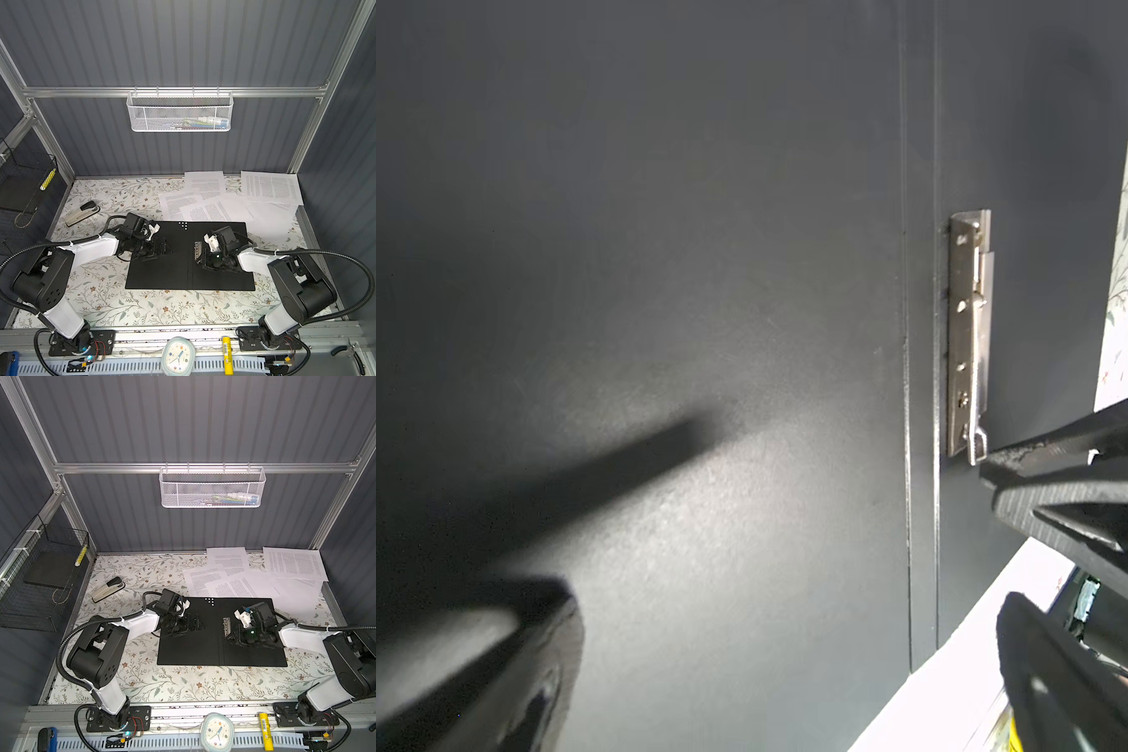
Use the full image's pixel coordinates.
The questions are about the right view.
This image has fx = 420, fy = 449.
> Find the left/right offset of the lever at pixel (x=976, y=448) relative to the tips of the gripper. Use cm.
Roughly 9.2 cm right.
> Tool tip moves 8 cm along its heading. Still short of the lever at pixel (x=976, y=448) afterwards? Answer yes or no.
Yes.
